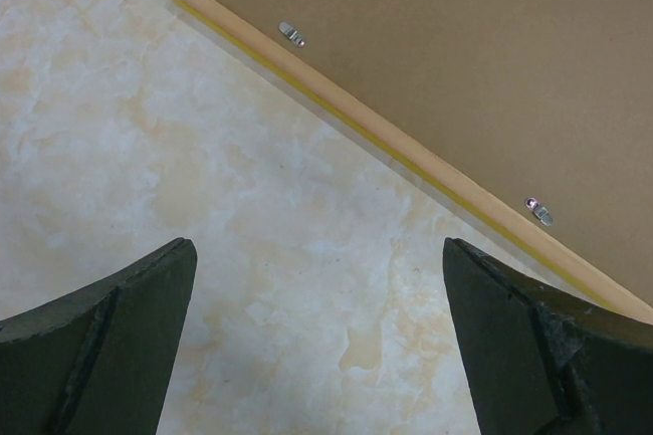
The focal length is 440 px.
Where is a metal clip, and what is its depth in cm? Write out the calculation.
Location: (284, 27)
Edges: (281, 23), (303, 46)
Size in pixels = √((303 - 281)² + (46 - 23)²) = 32 px
True size ≈ 2.5 cm
Distance = focal length · true size / size in pixels = 440 · 2.5 / 32 = 34.4 cm
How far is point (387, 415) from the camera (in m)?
0.305
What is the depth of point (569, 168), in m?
0.309
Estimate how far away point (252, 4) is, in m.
0.334
